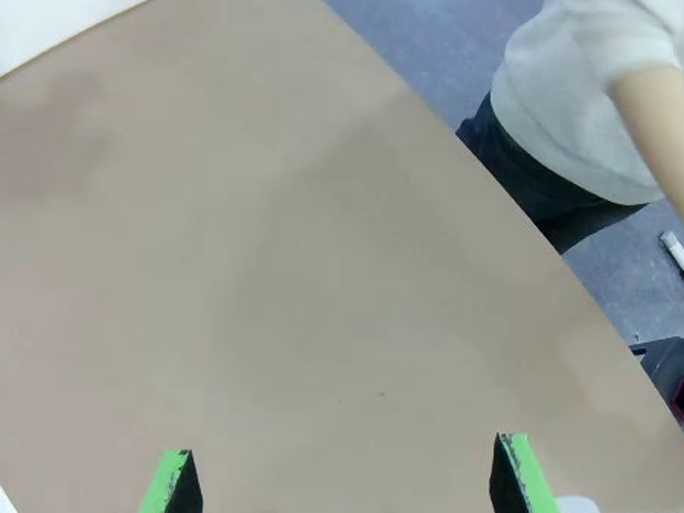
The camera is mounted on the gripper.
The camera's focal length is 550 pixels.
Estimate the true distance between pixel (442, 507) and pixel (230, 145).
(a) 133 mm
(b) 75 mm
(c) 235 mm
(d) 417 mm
(d)

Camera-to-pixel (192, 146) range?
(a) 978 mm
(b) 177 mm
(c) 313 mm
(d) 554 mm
(d)

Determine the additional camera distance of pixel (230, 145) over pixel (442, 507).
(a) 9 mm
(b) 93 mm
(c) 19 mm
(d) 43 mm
(b)

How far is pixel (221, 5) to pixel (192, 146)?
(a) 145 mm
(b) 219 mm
(b)

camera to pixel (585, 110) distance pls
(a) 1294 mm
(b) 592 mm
(b)

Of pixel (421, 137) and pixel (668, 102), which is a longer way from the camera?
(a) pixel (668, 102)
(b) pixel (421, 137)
(b)

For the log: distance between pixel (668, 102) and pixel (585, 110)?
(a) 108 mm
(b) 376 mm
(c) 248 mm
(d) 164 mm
(d)

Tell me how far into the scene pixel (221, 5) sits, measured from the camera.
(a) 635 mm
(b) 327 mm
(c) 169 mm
(a)

